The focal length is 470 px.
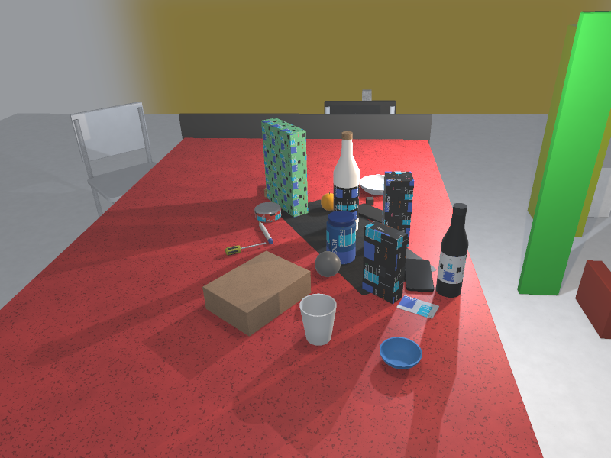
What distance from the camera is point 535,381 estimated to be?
77.67 inches

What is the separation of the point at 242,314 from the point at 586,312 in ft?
6.579

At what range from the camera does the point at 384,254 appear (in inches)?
42.60

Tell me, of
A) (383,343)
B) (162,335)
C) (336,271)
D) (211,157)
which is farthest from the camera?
(211,157)

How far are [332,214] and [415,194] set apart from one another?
52.3cm

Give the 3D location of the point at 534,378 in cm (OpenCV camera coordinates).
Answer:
(96.0, 62.7, 198.8)

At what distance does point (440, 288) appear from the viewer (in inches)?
45.00

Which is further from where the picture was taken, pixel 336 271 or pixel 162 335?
pixel 336 271

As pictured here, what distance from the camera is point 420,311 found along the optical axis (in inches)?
43.08

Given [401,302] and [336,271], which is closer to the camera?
[401,302]

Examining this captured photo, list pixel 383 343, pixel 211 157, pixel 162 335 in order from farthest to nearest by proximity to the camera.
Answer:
pixel 211 157, pixel 162 335, pixel 383 343

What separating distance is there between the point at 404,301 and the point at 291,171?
1.822 feet

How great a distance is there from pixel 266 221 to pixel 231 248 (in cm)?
20.6

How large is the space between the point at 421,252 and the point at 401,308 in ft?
0.883

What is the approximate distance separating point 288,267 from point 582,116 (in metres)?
1.617

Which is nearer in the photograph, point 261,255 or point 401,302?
point 401,302

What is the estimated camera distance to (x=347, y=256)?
126.3cm

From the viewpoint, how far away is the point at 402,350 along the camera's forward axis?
3.210 ft

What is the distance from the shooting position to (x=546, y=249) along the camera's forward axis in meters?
2.352

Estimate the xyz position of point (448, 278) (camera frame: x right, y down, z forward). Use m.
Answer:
(0.337, 0.118, 1.116)

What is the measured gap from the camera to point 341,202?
138.4 cm

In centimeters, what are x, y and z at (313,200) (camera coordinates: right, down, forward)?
(2.8, -9.9, 164.4)

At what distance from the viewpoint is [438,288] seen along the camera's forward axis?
3.767ft
